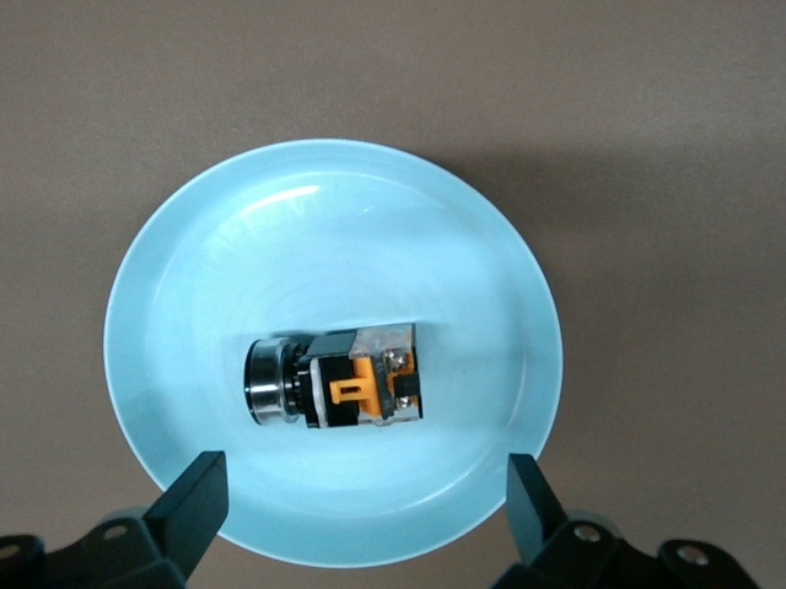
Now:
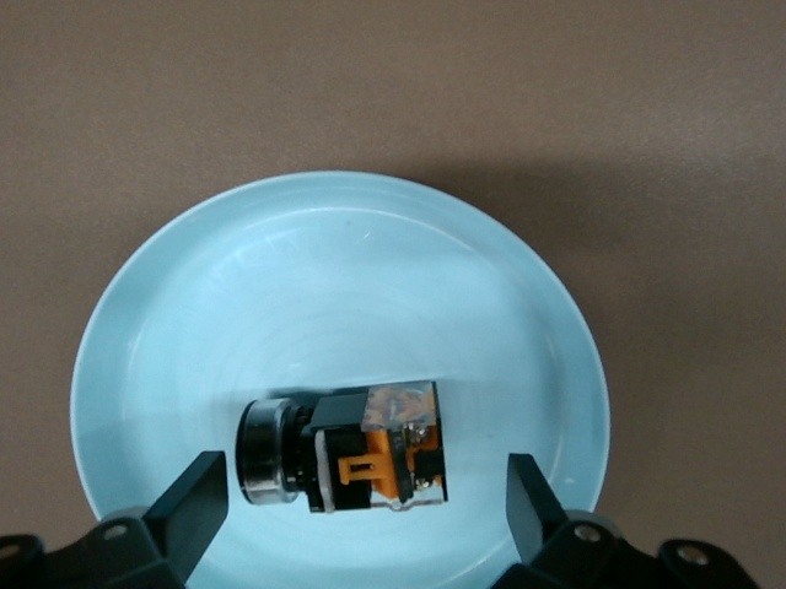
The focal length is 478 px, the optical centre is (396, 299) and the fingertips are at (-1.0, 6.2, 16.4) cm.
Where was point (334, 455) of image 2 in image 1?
[326, 379]
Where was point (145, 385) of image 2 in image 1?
[165, 331]
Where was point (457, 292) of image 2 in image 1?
[434, 247]
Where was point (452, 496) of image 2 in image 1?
[427, 414]
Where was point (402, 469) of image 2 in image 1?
[384, 391]
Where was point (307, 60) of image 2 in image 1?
[300, 43]
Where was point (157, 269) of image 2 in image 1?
[174, 227]
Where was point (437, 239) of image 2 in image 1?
[417, 200]
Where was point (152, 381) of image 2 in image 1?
[171, 326]
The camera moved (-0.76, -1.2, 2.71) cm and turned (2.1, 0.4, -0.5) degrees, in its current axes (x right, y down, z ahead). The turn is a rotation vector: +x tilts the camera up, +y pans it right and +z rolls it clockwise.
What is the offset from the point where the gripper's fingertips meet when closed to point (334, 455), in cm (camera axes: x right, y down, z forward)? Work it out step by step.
Same point in image 1: (326, 379)
Lens distortion: small
Corrected for the turn = (326, 379) rotated by (-2.1, -0.4, 0.5) degrees = (321, 397)
Disparity in y = 397 − 455 = -58 px
Pixels from centre = 397 − 299 = 98 px
Depth = (focal length × move down − pixels from centre × move ahead) / disparity = (478 × (-1.2) − 98 × 2.71) / (-58) = (-573.6 − 265.58) / (-58) = -839.18 / (-58) = 14.5 cm
Right of the camera = (x − centre x) × depth / focal length = (334 − 396) × 14.5 / 478 = -1.9 cm
Down from the camera = (y − centre y) × depth / focal length = (455 − 299) × 14.5 / 478 = 4.7 cm
From the fingertips = (right, down, depth) − fingertips = (-1.9, 4.7, 14.5) − (-1.0, 6.2, 16.4) = (-0.9, -1.5, -1.9) cm
Would closing now pinch that exact spot? maybe
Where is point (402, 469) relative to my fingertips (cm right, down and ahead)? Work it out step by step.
Same point in image 1: (384, 391)
Lens distortion: small
Corrected for the turn = (384, 391) rotated by (-2.1, -0.4, 0.5) degrees = (380, 409)
Disparity in y = 409 − 469 = -60 px
Pixels from centre = 409 − 299 = 110 px
Depth = (focal length × move down − pixels from centre × move ahead) / disparity = (478 × (-1.2) − 110 × 2.71) / (-60) = (-573.6 − 298.1) / (-60) = -871.7 / (-60) = 14.5 cm
Right of the camera = (x − centre x) × depth / focal length = (402 − 396) × 14.5 / 478 = 0.2 cm
Down from the camera = (y − centre y) × depth / focal length = (469 − 299) × 14.5 / 478 = 5.2 cm
From the fingertips = (right, down, depth) − fingertips = (0.2, 5.2, 14.5) − (-1.0, 6.2, 16.4) = (1.2, -1.0, -1.9) cm
Would closing now pinch that exact spot? maybe
